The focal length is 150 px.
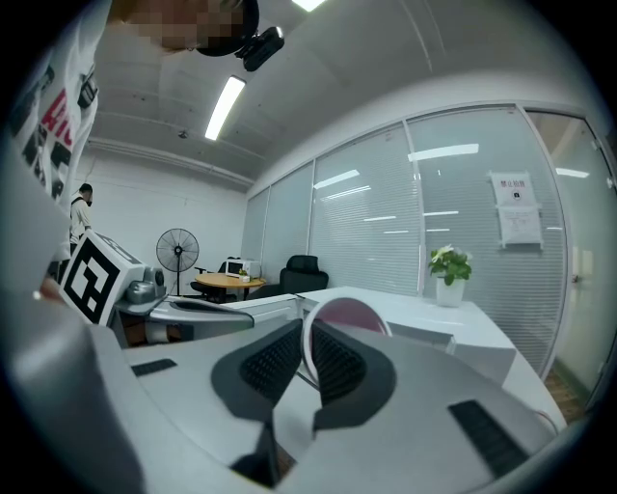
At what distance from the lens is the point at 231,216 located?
2.99 metres

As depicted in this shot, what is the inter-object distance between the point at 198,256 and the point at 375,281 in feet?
9.95

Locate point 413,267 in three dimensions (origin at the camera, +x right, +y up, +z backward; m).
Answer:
(0.698, -0.140, -0.862)

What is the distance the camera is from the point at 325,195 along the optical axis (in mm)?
1506

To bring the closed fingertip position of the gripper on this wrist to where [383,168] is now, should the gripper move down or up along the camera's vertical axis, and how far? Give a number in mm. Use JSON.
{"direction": "up", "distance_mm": 727}

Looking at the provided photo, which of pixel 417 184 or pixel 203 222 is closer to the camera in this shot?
pixel 417 184

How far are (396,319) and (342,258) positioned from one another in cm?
106.1

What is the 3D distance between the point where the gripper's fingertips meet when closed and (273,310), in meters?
0.25

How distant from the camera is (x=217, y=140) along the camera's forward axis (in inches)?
72.40

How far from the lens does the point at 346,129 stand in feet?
4.52

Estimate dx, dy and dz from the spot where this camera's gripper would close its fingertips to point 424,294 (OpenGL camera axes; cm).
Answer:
(75.6, -26.0, -67.5)

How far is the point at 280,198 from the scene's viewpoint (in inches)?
84.56

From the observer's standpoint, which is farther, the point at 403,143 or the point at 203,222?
the point at 203,222

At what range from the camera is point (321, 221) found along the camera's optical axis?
58.90 inches

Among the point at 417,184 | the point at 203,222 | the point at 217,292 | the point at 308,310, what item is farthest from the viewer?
the point at 203,222

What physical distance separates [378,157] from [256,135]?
105.61 inches

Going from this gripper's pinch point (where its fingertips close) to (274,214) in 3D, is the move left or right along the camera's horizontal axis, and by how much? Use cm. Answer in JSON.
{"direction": "left", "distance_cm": 56.1}

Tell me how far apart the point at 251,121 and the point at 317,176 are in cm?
204.5

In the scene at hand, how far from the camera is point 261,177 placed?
2764 millimetres

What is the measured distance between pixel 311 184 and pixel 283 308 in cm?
160.8

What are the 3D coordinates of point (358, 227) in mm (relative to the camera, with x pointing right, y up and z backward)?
(408, 170, -1199)

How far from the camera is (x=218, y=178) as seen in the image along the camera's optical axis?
2792 mm

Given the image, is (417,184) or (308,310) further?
(417,184)

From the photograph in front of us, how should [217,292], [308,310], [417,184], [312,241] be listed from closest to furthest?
1. [308,310]
2. [417,184]
3. [312,241]
4. [217,292]

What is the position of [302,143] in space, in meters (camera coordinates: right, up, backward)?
(-0.126, 1.579, -1.926)

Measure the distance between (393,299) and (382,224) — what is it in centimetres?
82.8

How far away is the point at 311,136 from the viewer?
5.873 ft
